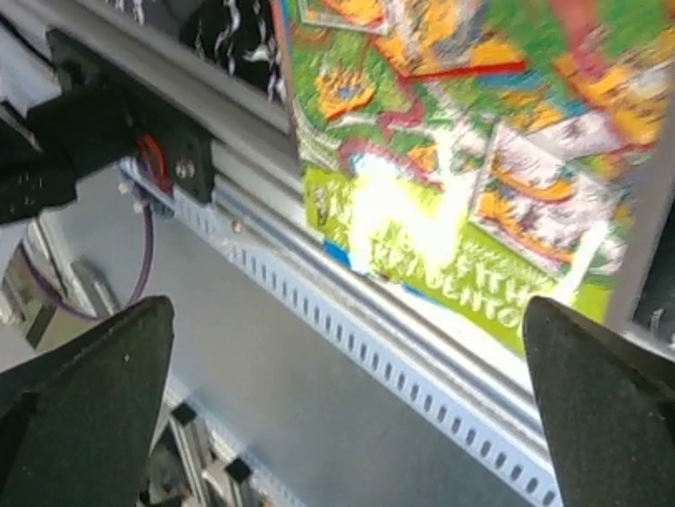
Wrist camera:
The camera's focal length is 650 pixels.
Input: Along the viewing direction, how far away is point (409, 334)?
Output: ~0.389 metres
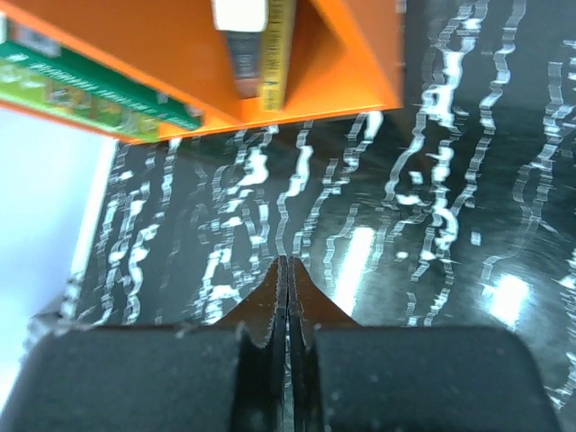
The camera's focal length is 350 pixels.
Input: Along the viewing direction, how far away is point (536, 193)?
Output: ~0.264 metres
